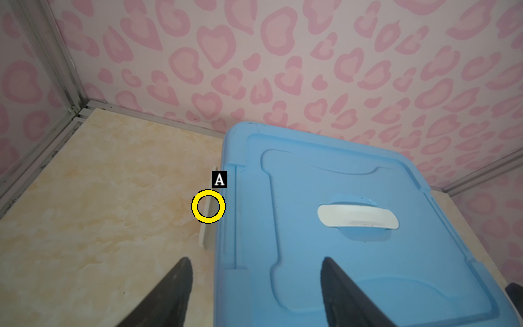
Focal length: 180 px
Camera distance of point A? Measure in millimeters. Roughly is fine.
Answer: 205 mm
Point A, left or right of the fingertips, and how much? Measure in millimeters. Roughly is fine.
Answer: Left 49 mm
